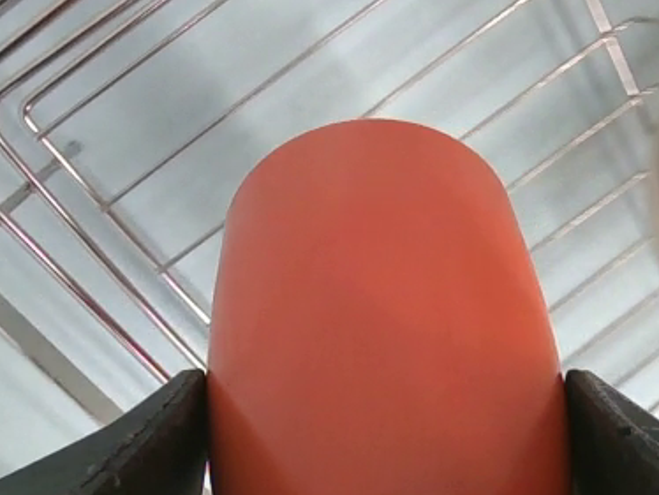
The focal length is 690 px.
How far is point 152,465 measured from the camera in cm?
10.5

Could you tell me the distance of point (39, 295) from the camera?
0.277 meters

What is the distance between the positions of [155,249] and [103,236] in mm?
20

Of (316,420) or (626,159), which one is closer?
(316,420)

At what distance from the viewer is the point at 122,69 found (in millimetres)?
259

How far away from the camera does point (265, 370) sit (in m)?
0.122

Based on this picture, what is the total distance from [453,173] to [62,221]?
174 millimetres

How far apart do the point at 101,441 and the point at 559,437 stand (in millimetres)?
78

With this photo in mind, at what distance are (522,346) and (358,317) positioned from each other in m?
0.032

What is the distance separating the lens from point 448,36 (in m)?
0.279

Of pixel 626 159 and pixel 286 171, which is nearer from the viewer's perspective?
pixel 286 171

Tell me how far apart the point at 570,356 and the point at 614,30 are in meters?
0.155

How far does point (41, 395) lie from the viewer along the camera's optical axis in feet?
0.948

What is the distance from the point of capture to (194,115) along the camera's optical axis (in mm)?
269

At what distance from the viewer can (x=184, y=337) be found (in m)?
0.293

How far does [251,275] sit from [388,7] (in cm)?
16.7

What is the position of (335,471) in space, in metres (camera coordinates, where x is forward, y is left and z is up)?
(0.105, -0.001, -0.035)

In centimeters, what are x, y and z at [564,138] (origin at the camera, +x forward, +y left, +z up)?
(30.1, -10.5, 4.8)

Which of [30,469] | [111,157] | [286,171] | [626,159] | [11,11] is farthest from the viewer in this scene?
[626,159]

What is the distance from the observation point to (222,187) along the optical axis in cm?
27.9

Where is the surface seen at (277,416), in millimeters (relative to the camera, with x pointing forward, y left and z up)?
(115, 9, -28)

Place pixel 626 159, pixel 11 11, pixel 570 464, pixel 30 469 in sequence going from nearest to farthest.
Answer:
pixel 30 469, pixel 570 464, pixel 11 11, pixel 626 159

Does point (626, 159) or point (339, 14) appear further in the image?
point (626, 159)
